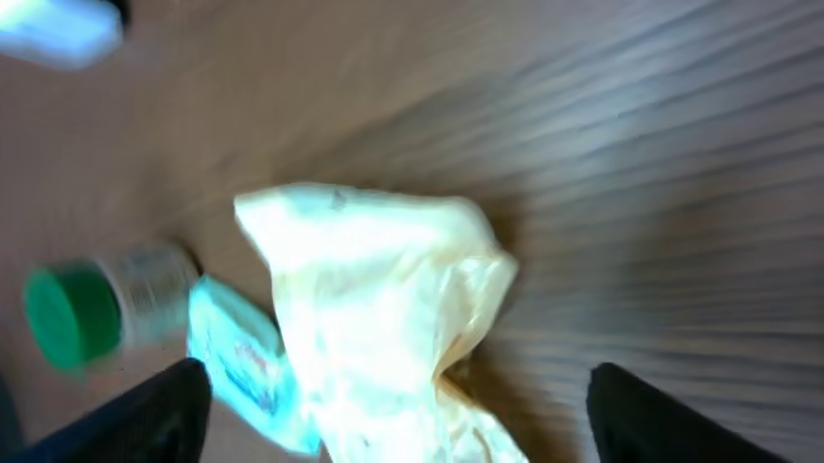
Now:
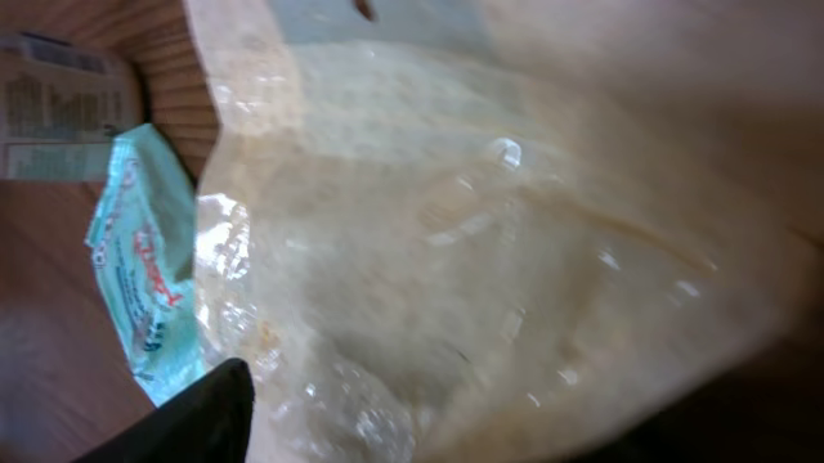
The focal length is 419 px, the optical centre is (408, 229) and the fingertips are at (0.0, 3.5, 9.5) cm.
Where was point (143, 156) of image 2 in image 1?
[214, 296]
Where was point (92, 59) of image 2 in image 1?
[161, 252]
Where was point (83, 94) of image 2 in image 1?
[165, 275]
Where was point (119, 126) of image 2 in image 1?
[189, 283]
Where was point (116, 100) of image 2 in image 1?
[182, 269]
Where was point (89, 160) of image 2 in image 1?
[177, 313]
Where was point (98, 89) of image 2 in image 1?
[171, 268]
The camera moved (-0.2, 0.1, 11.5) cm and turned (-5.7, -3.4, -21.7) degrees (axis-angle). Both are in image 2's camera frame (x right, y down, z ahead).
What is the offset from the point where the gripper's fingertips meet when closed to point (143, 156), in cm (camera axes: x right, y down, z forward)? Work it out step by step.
Same point in image 1: (214, 296)
Lens distortion: small
With the camera's turn undone = (214, 296) rotated by (5.7, 3.4, 21.7) degrees = (240, 184)
Parallax in x = 240 - 143 = 97 px
Pixels from centre = 240 - 408 = -168 px
Depth = (focal length * move right - pixels from centre * move ahead) / parallax = (419 * (-0.2) - (-168) * 11.5) / 97 = (-83.8 - (-1932)) / 97 = 1848.2 / 97 = 19.1 cm
Right of the camera = (x - centre x) * depth / focal length = (143 - 408) * 19.1 / 419 = -12.1 cm
Down from the camera = (y - centre y) * depth / focal length = (156 - 229) * 19.1 / 419 = -3.3 cm
Offset = (right, down, depth) - fingertips = (-12.1, -3.3, 19.1) - (0.0, 3.5, 9.5) = (-12.1, -6.8, 9.6) cm
If I closed now, would that point be between the fingertips? no
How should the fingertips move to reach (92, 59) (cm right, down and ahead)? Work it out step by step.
Same point in image 1: (161, 252)
Lens distortion: small
With the camera's turn undone = (161, 252) rotated by (5.7, 3.4, 21.7) degrees = (207, 125)
Parallax in x = 207 - 92 = 115 px
Pixels from centre = 207 - 408 = -201 px
Depth = (focal length * move right - pixels from centre * move ahead) / parallax = (419 * (-0.2) - (-201) * 11.5) / 115 = (-83.8 - (-2311.5)) / 115 = 2227.7 / 115 = 19.4 cm
Right of the camera ≈ -14.8 cm
Down from the camera ≈ -8.0 cm
Offset = (right, down, depth) - fingertips = (-14.8, -8.0, 19.4) - (0.0, 3.5, 9.5) = (-14.8, -11.5, 9.9) cm
If I closed now, would that point be between the fingertips? no
